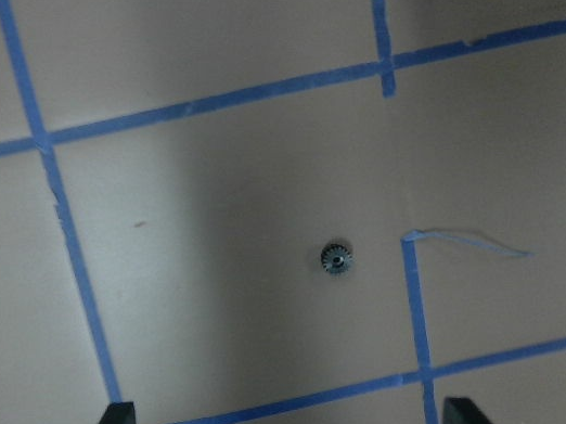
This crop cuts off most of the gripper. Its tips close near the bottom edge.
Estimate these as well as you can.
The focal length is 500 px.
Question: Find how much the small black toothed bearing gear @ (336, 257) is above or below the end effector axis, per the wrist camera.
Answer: up by 1.3 centimeters

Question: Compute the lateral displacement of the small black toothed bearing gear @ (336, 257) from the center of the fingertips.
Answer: right by 5.3 centimeters

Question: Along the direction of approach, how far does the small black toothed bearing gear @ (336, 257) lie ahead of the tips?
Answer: ~21.6 centimeters

